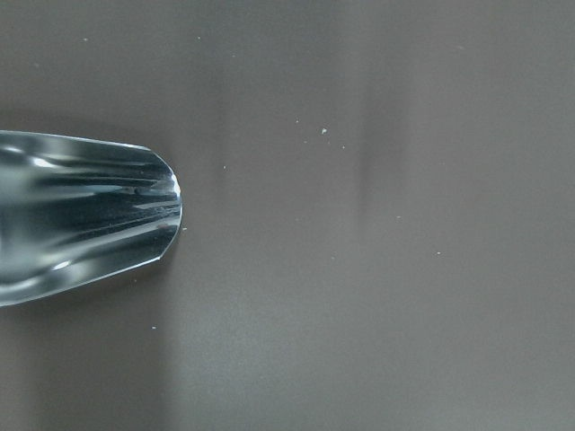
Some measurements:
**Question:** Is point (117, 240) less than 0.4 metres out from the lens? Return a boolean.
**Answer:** true

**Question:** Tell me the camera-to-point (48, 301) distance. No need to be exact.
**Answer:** around 0.28 metres

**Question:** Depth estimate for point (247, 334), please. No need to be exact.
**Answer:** around 0.30 metres

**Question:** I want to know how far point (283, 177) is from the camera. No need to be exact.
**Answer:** around 0.29 metres

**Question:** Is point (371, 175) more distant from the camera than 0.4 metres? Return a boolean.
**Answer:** false

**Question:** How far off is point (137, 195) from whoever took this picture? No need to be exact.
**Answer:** around 0.27 metres

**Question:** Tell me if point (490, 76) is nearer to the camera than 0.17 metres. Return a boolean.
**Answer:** false

